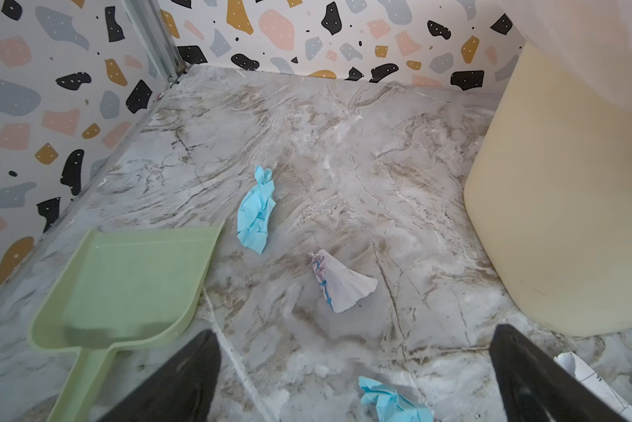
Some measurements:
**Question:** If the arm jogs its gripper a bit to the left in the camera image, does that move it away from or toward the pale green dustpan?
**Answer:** toward

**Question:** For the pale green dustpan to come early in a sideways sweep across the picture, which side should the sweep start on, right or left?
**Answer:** left

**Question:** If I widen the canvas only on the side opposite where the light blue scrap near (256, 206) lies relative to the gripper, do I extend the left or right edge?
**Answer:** right

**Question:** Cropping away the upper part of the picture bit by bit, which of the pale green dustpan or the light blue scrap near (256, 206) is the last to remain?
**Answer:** the pale green dustpan

